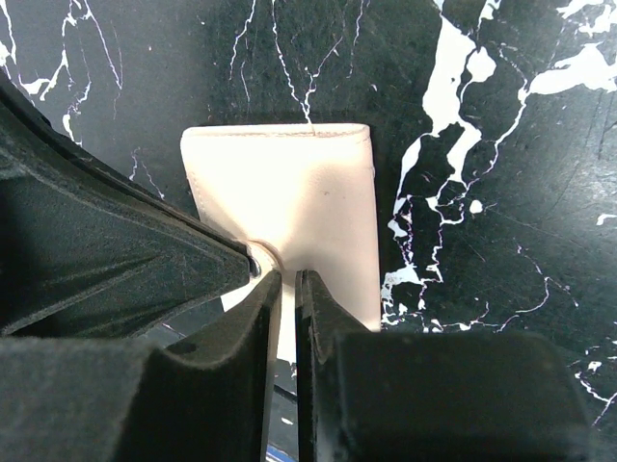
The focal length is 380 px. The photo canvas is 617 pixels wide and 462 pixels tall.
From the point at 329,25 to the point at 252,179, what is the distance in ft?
0.183

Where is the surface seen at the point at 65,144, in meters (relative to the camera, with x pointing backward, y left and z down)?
(-0.110, 0.072, -0.026)

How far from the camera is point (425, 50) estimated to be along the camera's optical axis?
109 mm

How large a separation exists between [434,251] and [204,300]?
86 millimetres

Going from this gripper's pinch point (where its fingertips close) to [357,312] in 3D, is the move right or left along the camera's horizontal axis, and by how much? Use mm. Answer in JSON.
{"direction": "right", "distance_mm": 27}

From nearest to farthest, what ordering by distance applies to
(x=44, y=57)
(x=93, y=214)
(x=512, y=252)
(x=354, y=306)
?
(x=93, y=214) → (x=512, y=252) → (x=354, y=306) → (x=44, y=57)

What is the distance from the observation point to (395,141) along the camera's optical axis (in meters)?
0.125

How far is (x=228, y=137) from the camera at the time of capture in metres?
0.133

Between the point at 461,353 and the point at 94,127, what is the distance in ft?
0.649

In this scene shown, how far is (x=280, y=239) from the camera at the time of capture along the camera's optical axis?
0.476 ft

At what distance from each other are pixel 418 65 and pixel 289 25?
4.4cm

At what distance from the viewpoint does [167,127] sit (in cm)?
16.3

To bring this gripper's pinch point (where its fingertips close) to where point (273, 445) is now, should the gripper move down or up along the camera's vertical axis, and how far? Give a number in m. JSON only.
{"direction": "down", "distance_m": 0.129}

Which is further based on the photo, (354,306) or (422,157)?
(354,306)

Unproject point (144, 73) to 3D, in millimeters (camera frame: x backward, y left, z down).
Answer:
(-154, 68, -66)

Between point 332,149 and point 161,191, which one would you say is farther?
point 161,191

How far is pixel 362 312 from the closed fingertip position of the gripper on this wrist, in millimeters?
33

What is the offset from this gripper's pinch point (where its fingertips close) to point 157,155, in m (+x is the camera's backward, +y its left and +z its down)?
(-0.023, 0.061, -0.053)

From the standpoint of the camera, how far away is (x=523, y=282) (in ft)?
0.426

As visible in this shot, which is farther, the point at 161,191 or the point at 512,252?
the point at 161,191

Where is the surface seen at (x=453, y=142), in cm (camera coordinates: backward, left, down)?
(-11.8, -4.5, -2.9)

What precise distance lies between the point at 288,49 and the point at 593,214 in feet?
0.354

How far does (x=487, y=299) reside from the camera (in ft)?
0.455

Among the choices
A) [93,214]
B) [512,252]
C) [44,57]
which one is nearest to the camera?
[93,214]

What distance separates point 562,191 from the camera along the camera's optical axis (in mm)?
112

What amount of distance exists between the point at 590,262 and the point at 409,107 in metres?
0.075

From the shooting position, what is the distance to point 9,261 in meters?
0.099
